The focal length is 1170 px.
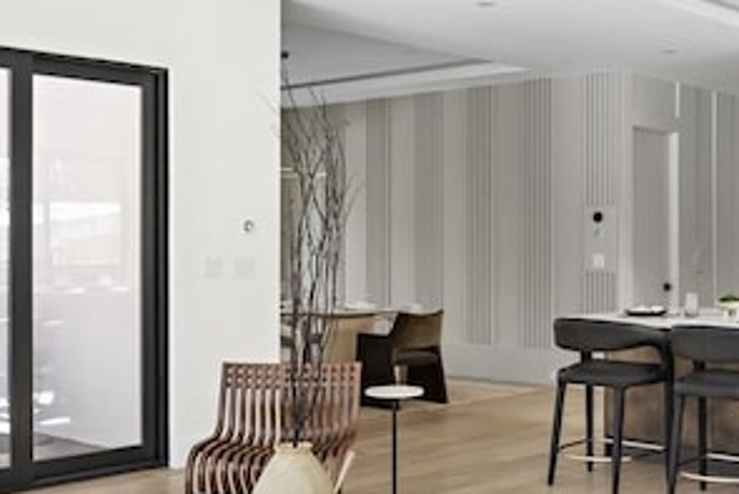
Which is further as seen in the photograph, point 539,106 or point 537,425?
point 539,106

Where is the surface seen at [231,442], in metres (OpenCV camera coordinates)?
(-0.59, 0.85, 5.18)

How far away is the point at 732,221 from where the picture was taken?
11.4 m

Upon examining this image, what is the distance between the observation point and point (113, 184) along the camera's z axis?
21.5ft

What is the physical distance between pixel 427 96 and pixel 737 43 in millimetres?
3625

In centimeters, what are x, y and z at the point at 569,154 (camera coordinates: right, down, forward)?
(181, -84, 1047)

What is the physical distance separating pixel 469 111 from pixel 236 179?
4678mm

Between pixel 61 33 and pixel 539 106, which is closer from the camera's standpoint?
pixel 61 33

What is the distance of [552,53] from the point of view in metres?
9.36

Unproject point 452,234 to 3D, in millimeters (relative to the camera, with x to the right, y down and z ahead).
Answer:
(805, -121, 11314)

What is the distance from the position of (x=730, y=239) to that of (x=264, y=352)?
6004 millimetres

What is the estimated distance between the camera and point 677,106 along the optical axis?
10654mm

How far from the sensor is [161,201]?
667cm

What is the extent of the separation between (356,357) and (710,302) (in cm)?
380

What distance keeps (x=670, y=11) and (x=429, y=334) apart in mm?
3116

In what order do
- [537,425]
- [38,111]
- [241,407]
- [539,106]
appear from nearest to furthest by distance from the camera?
[241,407] < [38,111] < [537,425] < [539,106]

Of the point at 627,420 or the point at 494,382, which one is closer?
the point at 627,420

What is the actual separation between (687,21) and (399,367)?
3.32 meters

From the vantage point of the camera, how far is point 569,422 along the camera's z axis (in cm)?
802

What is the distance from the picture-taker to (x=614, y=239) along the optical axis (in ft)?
33.3

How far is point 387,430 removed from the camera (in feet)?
26.6

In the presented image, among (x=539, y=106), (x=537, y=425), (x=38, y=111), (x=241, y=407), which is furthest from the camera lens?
(x=539, y=106)

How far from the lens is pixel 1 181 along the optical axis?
6148 millimetres
